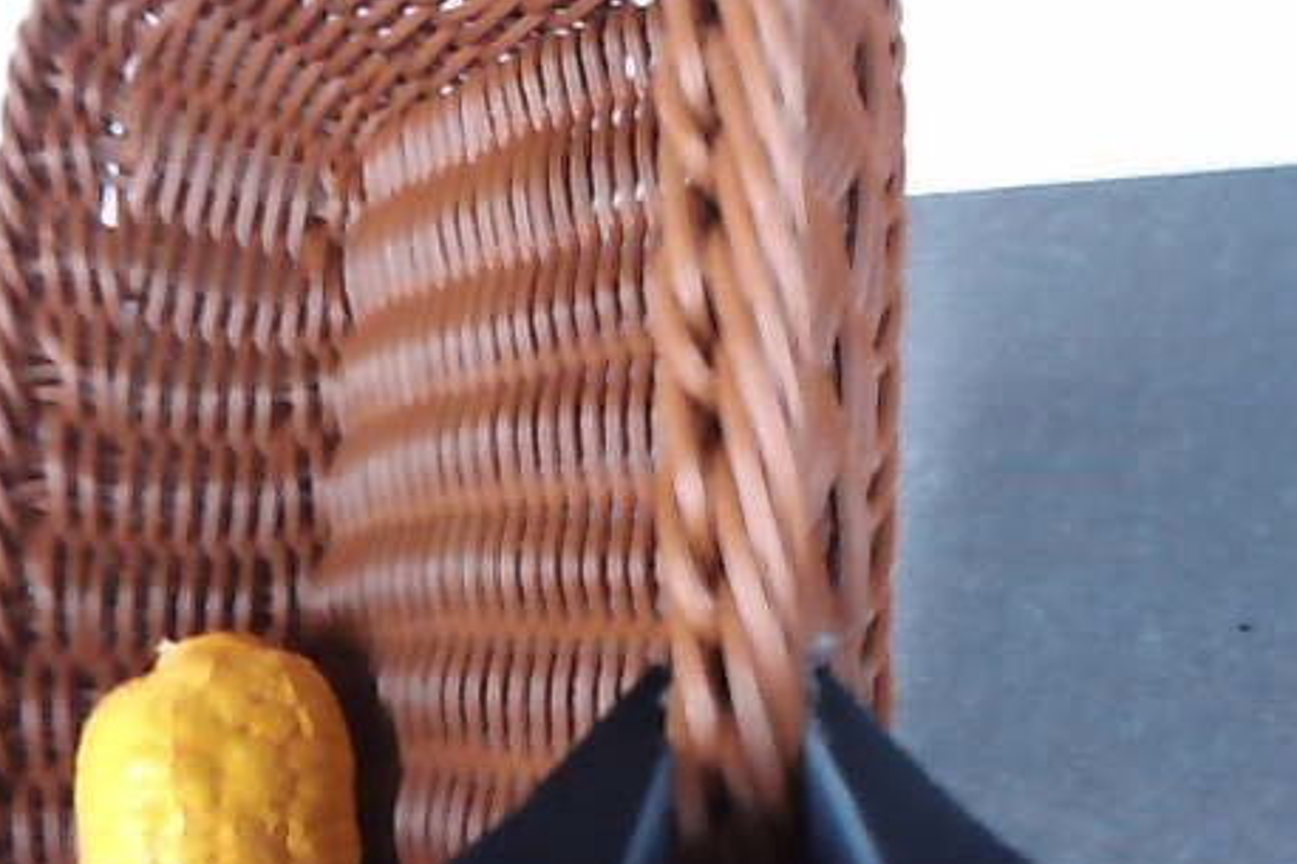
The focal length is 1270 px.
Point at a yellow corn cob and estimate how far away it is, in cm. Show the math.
Pixel: (216, 786)
Edges: (75, 783), (355, 783)
Apparent span = 355 − 75 = 280 px
True span ≈ 4.3 cm
Distance = focal length × true span / apparent span = 1270 × 4.3 / 280 = 19.5 cm
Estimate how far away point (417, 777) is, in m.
0.208
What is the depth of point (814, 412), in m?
0.115
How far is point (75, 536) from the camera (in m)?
0.232
